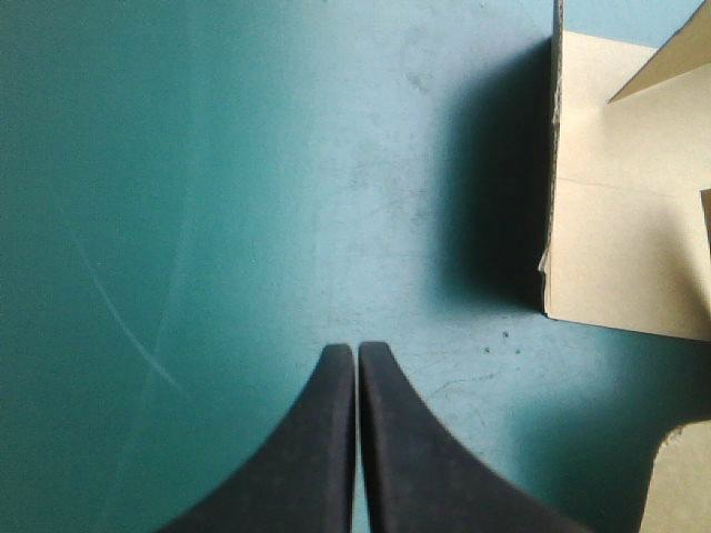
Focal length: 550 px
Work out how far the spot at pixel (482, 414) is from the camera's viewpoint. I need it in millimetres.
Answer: Maybe 277 millimetres.
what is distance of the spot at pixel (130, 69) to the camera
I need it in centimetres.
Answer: I'd say 29.6 centimetres.
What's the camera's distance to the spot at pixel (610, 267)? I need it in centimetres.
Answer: Around 30.5 centimetres.
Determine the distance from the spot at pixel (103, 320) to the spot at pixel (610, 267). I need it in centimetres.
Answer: Around 26.5 centimetres, point to point.
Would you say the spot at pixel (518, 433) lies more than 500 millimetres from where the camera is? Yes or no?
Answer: no
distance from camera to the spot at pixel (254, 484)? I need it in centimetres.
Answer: About 6.8 centimetres from the camera.
